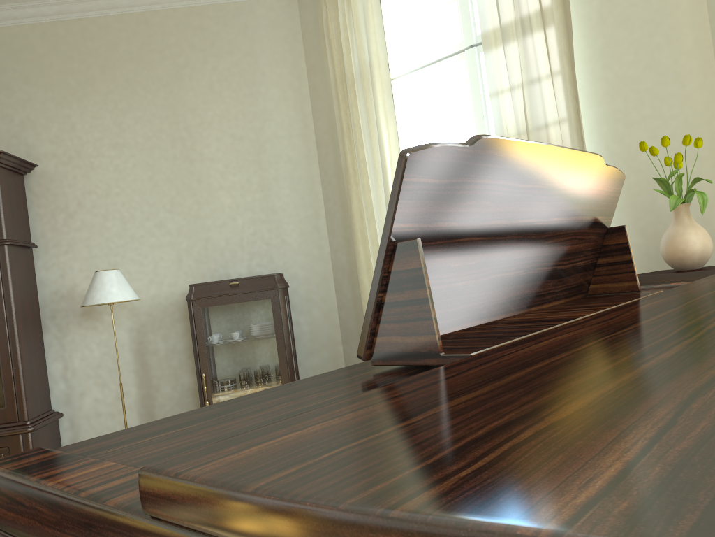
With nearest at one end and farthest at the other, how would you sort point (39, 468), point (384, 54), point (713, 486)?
point (713, 486) < point (39, 468) < point (384, 54)

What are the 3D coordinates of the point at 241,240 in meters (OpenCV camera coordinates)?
(-0.87, -0.21, 4.69)

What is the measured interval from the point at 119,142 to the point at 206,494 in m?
4.82

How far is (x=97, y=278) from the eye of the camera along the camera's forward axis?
4.11m

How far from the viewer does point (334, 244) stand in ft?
15.3

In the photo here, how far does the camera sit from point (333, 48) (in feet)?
14.0

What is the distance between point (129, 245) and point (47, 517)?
450 cm

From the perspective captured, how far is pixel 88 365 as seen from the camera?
4614 mm

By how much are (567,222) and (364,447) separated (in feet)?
2.89

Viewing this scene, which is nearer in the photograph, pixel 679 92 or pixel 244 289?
pixel 679 92

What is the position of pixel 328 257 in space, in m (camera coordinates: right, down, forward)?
(-0.22, -0.08, 4.72)

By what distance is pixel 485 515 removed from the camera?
21 centimetres

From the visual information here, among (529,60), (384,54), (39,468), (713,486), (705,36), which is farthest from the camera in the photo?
(384,54)

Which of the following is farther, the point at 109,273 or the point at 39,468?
the point at 109,273

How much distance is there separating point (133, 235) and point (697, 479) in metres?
4.80

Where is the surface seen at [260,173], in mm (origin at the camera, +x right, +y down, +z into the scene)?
(-740, -725, 4707)

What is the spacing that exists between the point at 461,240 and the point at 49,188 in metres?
4.54

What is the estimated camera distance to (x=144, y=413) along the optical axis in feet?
15.2

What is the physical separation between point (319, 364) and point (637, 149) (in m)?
2.66

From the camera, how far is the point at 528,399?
0.37 m

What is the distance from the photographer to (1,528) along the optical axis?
493mm

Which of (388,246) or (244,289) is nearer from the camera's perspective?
(388,246)

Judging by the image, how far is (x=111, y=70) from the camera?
15.3 feet
